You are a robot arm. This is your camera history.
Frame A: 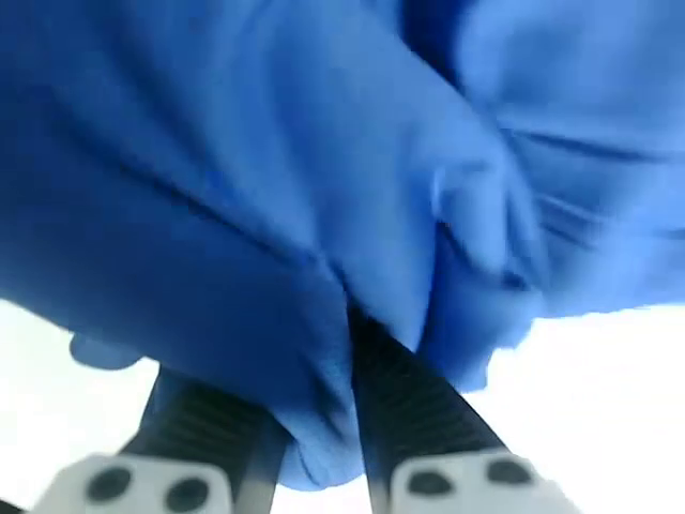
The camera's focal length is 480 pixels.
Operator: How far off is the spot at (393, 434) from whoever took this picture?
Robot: around 3.5 in
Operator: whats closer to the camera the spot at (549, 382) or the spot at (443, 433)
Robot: the spot at (443, 433)
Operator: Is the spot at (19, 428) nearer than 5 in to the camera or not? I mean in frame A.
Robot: nope
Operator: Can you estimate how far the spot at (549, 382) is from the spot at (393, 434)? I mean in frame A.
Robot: around 4.6 in
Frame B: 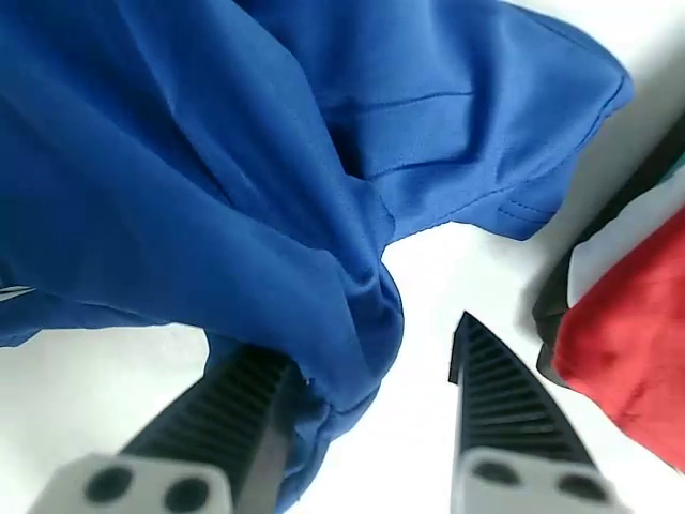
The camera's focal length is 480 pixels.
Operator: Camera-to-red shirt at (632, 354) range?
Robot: around 6.2 in
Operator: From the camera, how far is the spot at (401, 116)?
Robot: around 6.8 in
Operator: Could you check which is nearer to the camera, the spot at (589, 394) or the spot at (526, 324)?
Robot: the spot at (589, 394)
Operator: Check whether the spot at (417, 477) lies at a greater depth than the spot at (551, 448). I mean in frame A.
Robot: nope
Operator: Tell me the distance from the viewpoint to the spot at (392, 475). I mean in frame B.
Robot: around 9.9 in
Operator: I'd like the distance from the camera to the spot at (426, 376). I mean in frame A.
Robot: around 4.3 in
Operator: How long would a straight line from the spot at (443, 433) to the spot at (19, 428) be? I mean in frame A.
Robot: around 8.7 in
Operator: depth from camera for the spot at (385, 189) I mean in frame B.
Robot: around 7.1 in
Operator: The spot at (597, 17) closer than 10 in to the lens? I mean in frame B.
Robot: yep
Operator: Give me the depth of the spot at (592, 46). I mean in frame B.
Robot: around 6.8 in
